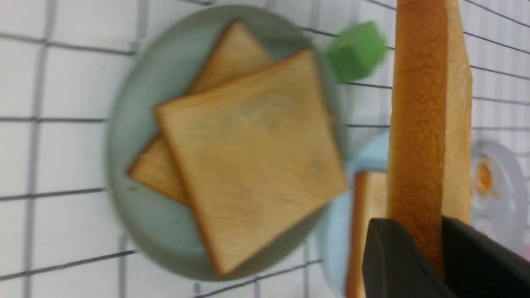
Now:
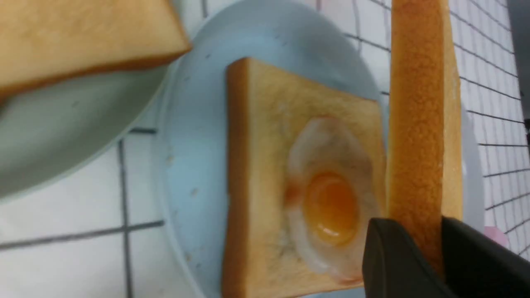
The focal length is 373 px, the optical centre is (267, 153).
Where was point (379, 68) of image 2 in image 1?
hidden
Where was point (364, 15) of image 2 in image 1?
hidden
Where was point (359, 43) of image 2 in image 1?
hidden
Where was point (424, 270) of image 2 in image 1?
on the gripper
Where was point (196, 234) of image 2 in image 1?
[332, 275]
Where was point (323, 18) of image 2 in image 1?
hidden
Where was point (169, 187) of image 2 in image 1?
[319, 253]
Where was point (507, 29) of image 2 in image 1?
out of view
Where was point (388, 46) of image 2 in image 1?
hidden
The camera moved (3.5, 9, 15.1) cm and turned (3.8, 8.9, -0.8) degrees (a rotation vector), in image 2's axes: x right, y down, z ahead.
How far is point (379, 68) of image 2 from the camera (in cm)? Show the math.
Same point in image 1: hidden, so can't triangulate
Estimated depth ≈ 29.5 cm
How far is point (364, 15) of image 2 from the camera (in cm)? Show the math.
Same point in image 1: hidden, so can't triangulate
Estimated depth ≈ 28.7 cm
